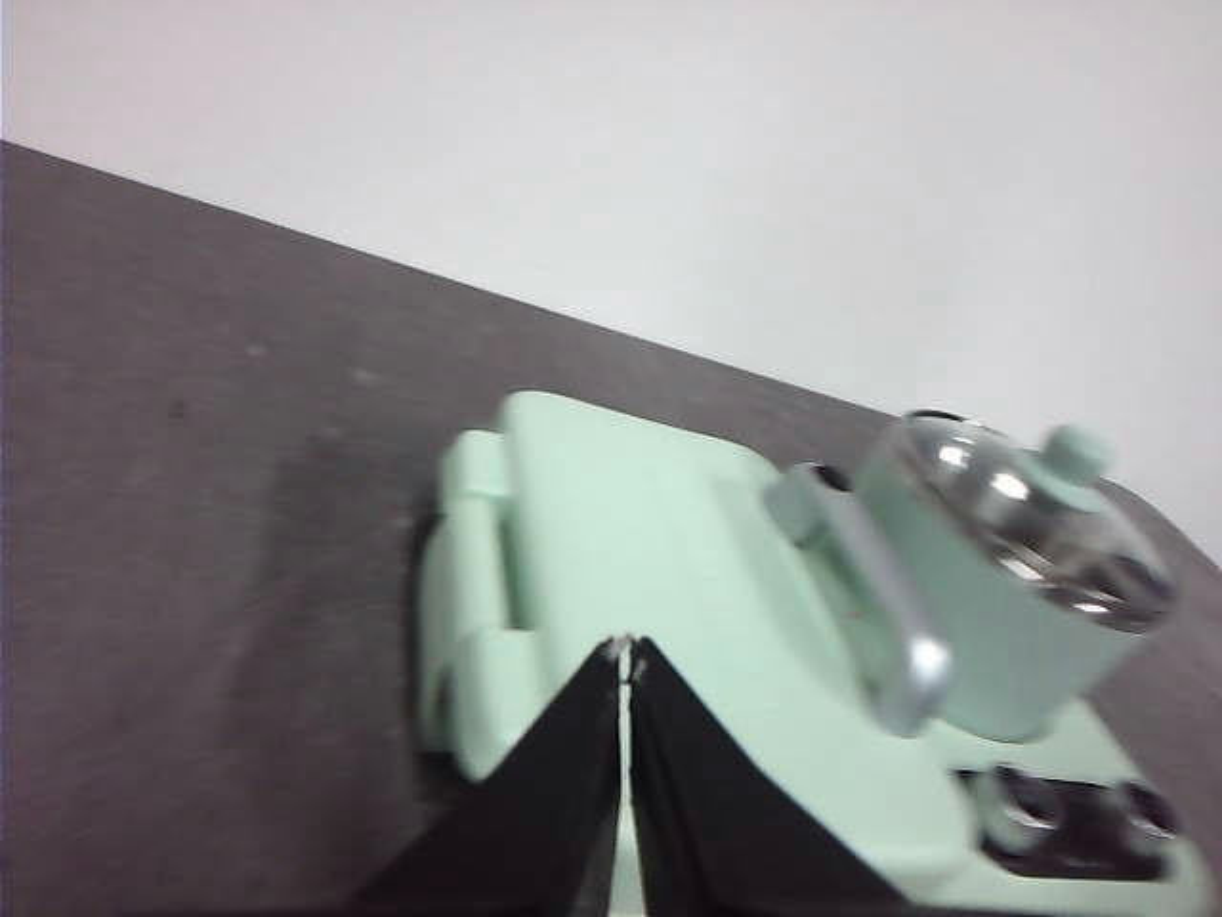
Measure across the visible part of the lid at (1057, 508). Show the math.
True span ~ 14.2 cm
Edges: (952, 414), (1167, 608)
Span in pixels = sqrt((1167 - 952)**2 + (608 - 414)**2) = 290 px
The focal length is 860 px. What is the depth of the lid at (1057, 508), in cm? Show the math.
Depth = focal length * true span / span in pixels = 860 * 14.2 / 290 = 42.1 cm
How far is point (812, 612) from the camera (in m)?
0.381
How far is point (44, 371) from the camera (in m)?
0.430
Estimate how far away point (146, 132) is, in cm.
61.4
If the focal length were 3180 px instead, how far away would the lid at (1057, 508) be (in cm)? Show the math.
Depth = focal length * true span / span in pixels = 3180 * 14.2 / 290 = 155.7 cm
